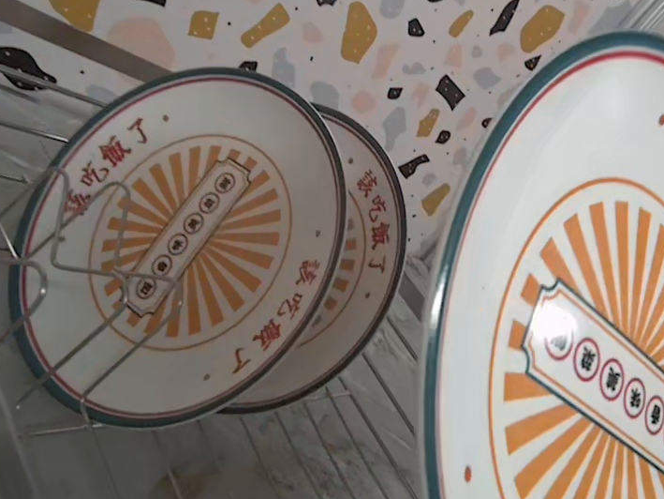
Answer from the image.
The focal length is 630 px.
I need to know which of pixel (10, 380) and pixel (483, 464) is farther from the camera.
pixel (10, 380)

Checking: how far is pixel (245, 288) from my camera right now, in metres?
0.325m

As seen in the photo, which lies farther from the camera: pixel (507, 132) or pixel (307, 356)?
pixel (307, 356)

Along the viewing direction, how far away is pixel (342, 168), in metres?
0.317m

Depth reading at pixel (41, 394), in metres?
0.349m

distance pixel (307, 356) and pixel (41, 394)
Report lengths in metres.
0.131m

Find the distance between pixel (483, 464) and pixel (245, 288). Report lengths in metres.
0.196m

